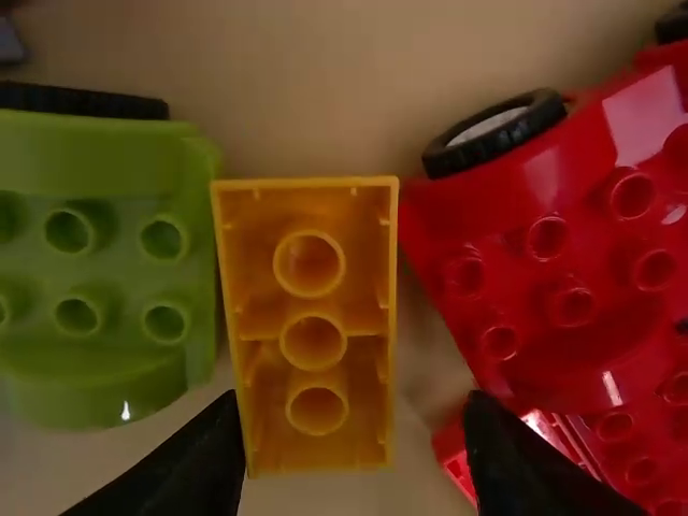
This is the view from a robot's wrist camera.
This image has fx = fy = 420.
**Question:** Let's figure out how wide the yellow block at (314, 376) is. [cm] A rough figure will do.
**Answer:** Probably around 3 cm.

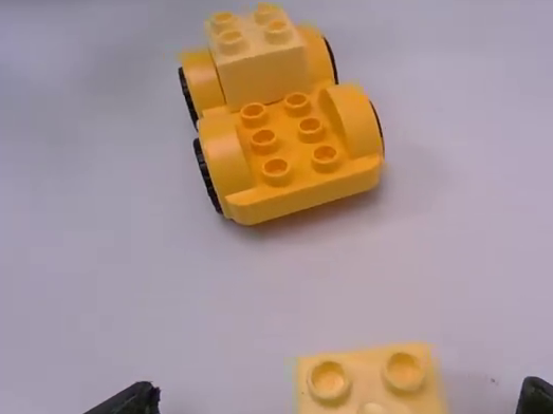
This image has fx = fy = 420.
**Question:** Let's figure out how wide the wheeled yellow chassis at (293, 139) is. [cm] A rough figure will do.
**Answer:** Probably around 5 cm.

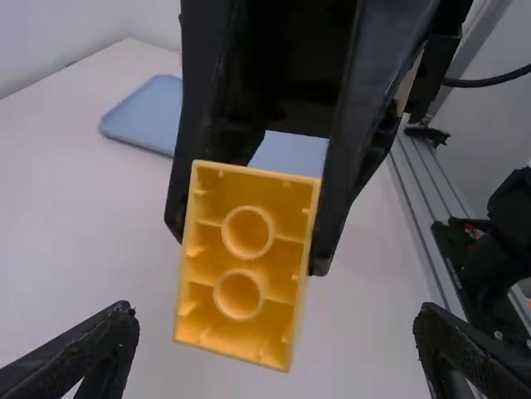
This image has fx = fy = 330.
**Question:** Let's figure out how wide the block at (242, 264) is. [cm] A rough figure will do.
**Answer:** Probably around 3 cm.

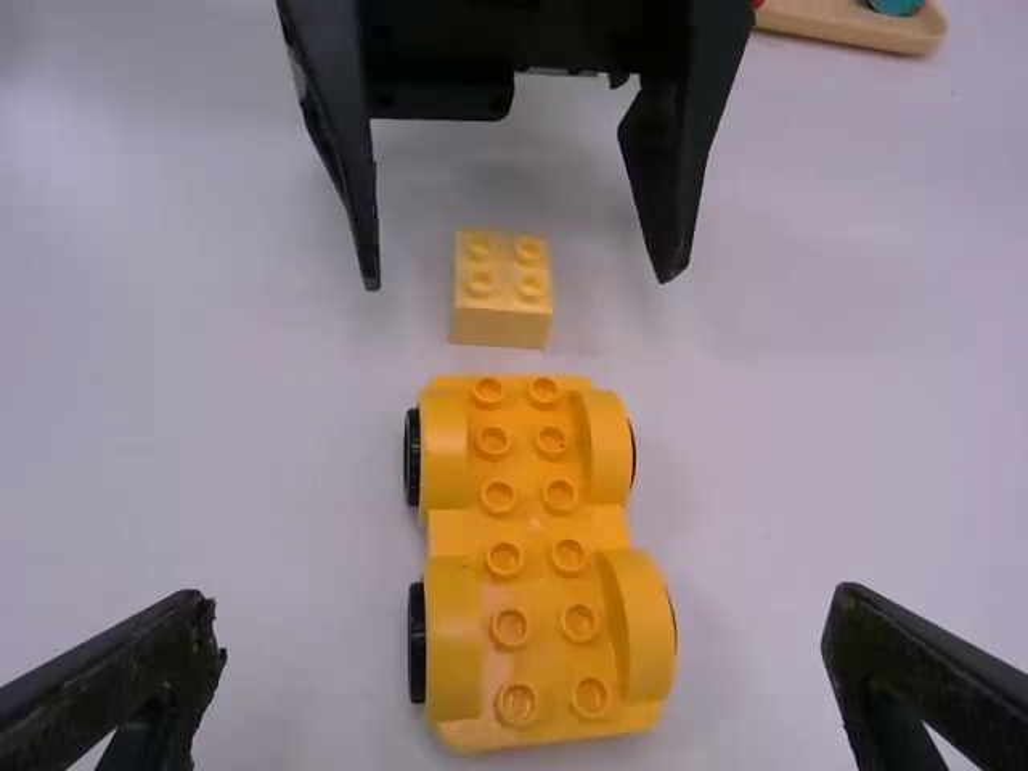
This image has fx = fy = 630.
**Question:** Let's figure out how wide the pale yellow four-stud block at (500, 296) is. [cm] A rough figure will do.
**Answer:** Probably around 3 cm.

